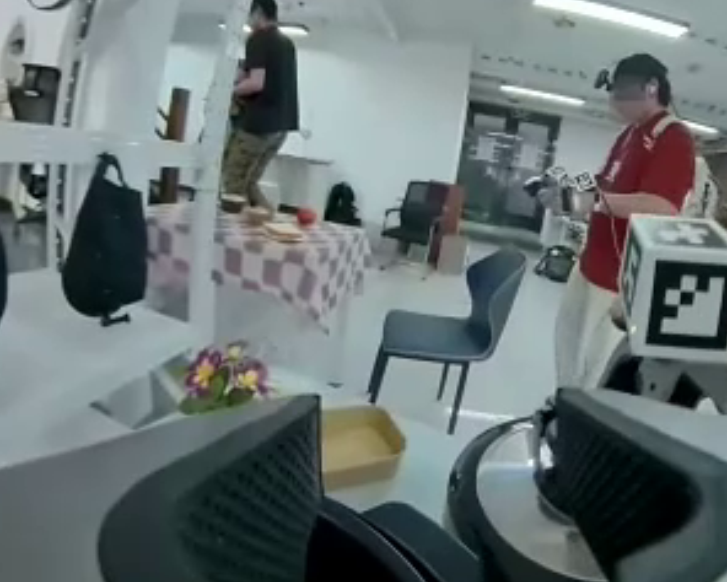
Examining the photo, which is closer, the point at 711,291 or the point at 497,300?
the point at 711,291

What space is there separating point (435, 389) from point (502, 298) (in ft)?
2.601

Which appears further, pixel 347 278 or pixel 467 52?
pixel 467 52

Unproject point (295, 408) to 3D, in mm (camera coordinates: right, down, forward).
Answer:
(-16, 28, 91)

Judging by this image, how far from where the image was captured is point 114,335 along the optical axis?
77.8 cm

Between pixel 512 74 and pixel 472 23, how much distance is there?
0.990 metres

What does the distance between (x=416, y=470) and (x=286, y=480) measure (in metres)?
0.475

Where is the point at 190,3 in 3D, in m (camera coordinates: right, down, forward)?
(-2.237, -3.247, 3.522)

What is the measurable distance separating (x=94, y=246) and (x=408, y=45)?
14.088ft

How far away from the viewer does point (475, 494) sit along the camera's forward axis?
0.270 metres

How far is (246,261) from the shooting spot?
3.831 feet

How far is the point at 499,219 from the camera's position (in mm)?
4315

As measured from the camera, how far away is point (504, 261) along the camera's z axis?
1.400 meters

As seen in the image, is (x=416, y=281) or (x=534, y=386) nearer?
(x=534, y=386)

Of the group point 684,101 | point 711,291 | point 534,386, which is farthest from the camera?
point 684,101

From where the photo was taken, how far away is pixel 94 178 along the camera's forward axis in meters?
0.523

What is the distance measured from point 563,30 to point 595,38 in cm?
35.5

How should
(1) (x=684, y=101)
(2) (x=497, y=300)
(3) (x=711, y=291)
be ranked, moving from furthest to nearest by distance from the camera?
(1) (x=684, y=101) > (2) (x=497, y=300) > (3) (x=711, y=291)

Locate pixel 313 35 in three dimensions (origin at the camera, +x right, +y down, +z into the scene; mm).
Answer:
(-729, -3029, 3866)

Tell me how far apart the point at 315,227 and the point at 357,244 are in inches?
7.27

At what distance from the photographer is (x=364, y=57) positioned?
12.524ft

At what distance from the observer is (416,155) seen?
13.110 feet

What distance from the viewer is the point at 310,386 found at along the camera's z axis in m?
0.665
